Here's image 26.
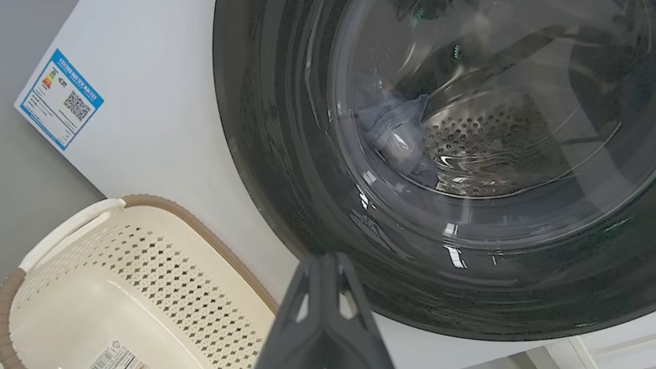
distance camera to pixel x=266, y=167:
14.9 inches.
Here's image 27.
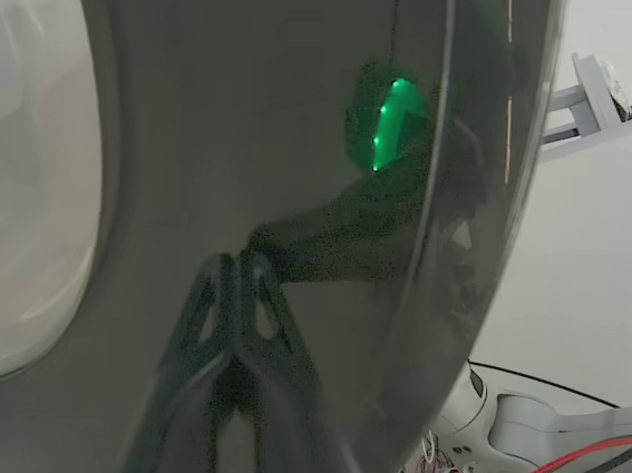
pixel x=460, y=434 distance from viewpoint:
21.2 inches.
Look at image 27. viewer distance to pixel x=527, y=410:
21.2 inches.
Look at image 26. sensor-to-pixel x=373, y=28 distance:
13.6 inches.
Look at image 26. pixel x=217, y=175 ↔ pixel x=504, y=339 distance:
13.3 inches.
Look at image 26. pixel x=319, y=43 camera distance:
13.2 inches.
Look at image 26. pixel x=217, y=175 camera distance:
17.3 inches.
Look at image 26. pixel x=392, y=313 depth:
16.7 inches.
